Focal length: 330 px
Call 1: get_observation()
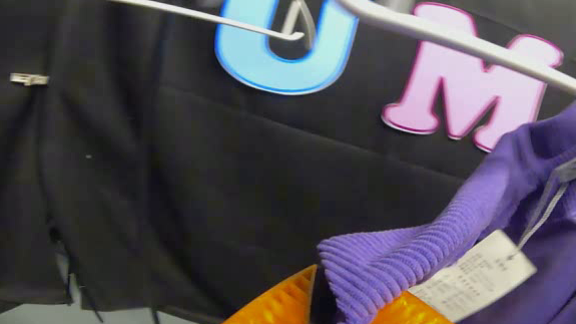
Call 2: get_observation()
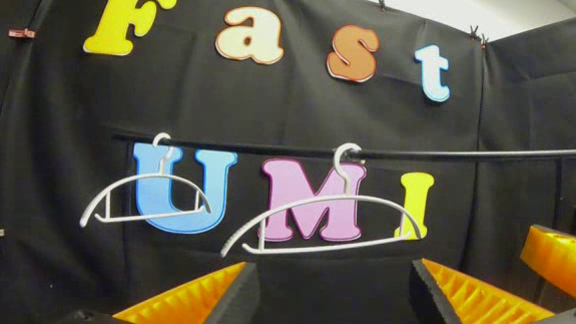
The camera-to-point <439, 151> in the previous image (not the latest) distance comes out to 585 mm.
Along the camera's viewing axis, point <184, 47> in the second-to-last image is 655 mm out.
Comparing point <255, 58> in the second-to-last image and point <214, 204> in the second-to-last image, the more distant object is point <214, 204> in the second-to-last image.
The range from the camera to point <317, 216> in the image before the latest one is 689 mm.
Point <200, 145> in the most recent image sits 589 mm from the camera.
